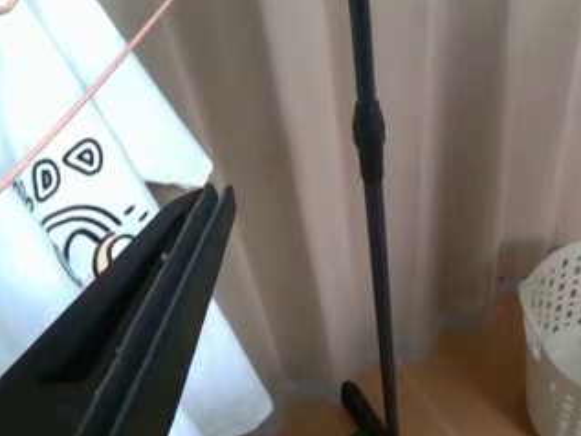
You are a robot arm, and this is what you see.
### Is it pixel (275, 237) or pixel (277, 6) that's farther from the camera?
Of pixel (275, 237) and pixel (277, 6), the one with the larger depth is pixel (275, 237).

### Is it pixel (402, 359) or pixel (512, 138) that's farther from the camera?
Of pixel (402, 359) and pixel (512, 138), the one with the larger depth is pixel (402, 359).

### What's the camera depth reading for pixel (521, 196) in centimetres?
The depth at pixel (521, 196) is 124.8 cm.

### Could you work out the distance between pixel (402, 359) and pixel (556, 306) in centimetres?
The vector from pixel (402, 359) to pixel (556, 306) has a length of 37.7 cm.

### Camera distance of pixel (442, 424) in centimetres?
The camera sees pixel (442, 424) at a depth of 123.7 cm.

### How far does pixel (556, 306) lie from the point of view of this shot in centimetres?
From the lens, pixel (556, 306) is about 119.9 cm away.

